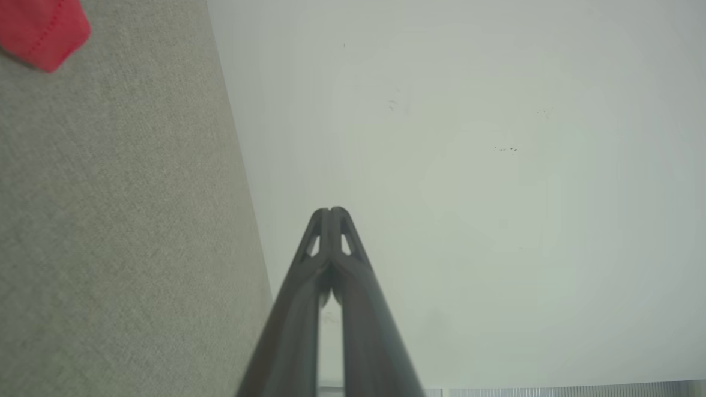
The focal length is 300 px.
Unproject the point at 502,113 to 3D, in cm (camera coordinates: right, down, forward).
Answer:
(29.2, -16.5, 58.0)

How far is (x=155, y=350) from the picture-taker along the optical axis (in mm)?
205

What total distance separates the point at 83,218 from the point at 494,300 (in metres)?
0.95

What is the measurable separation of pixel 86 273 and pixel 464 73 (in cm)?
58.1

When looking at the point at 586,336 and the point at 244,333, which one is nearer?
the point at 244,333

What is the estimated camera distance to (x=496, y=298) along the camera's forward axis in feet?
2.81

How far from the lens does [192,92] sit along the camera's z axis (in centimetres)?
25.7

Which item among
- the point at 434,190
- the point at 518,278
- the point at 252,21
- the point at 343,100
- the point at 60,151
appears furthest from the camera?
the point at 518,278

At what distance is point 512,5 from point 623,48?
228mm

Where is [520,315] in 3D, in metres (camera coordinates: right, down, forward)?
(0.497, 0.348, 0.883)

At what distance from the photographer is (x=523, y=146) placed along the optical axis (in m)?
0.62

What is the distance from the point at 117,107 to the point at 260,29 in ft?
1.26

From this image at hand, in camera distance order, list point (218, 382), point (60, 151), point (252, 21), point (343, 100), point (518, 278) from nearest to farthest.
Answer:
point (60, 151) → point (218, 382) → point (252, 21) → point (343, 100) → point (518, 278)

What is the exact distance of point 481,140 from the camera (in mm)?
612

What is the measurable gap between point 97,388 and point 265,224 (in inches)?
22.21

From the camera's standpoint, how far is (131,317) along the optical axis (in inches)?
7.19

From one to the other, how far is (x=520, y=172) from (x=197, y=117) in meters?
0.65

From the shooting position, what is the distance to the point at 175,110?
232mm

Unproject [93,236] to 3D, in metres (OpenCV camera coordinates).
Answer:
(-0.143, 0.021, 0.155)

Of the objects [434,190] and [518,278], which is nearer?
[434,190]

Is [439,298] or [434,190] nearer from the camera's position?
[434,190]

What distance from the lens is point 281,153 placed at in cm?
61.0

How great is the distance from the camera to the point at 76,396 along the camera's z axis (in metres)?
0.14
